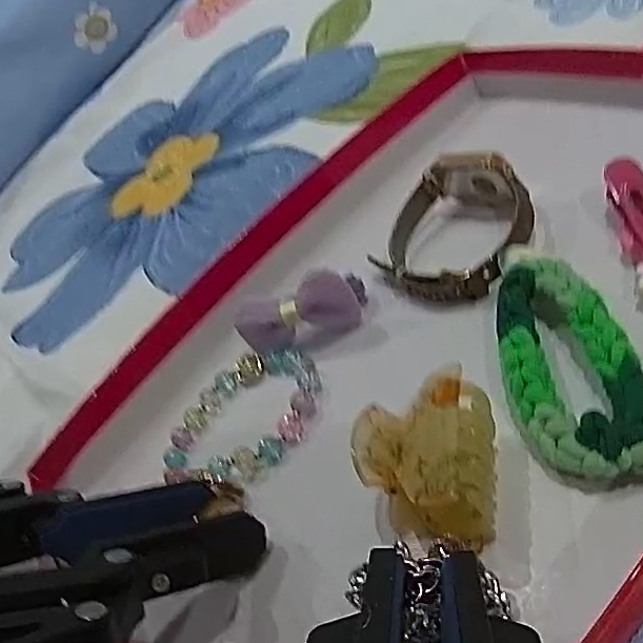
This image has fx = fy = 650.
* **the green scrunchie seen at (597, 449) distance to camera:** 15.2 cm
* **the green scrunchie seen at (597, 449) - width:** 3.6 cm
